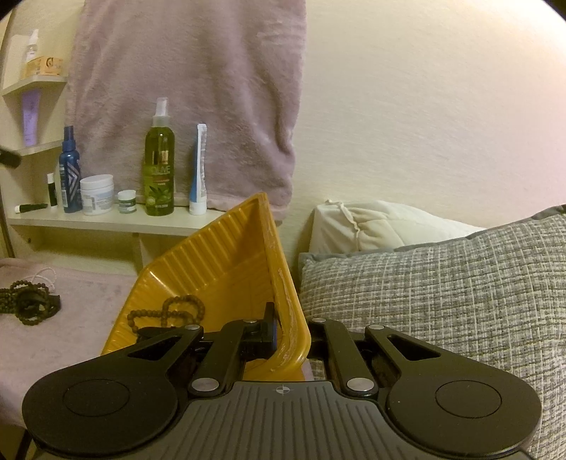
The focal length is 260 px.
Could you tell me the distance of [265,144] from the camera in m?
0.370

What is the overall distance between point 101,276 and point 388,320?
1.346ft

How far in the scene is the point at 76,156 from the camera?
320 millimetres

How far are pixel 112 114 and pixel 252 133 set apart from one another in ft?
0.778

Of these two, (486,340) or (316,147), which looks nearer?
(486,340)

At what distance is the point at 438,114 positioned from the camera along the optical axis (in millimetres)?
399

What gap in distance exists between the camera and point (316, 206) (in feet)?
1.538

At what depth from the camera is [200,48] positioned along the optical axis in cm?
29.6

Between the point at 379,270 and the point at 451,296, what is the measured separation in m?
0.091

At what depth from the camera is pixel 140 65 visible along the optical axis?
0.293 m

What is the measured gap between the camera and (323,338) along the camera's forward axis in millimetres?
90

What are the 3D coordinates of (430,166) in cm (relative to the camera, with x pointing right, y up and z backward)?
(28.6, 15.7, -44.6)

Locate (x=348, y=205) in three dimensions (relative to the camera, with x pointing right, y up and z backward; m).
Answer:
(0.101, 0.065, -0.406)

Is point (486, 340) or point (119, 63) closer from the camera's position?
point (486, 340)

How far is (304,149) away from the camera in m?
0.424

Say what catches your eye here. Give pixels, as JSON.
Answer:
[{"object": "dark beads", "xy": [27, 301]}]

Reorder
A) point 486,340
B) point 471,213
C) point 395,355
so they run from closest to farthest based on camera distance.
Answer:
point 395,355
point 486,340
point 471,213

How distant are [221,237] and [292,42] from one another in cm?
30.0
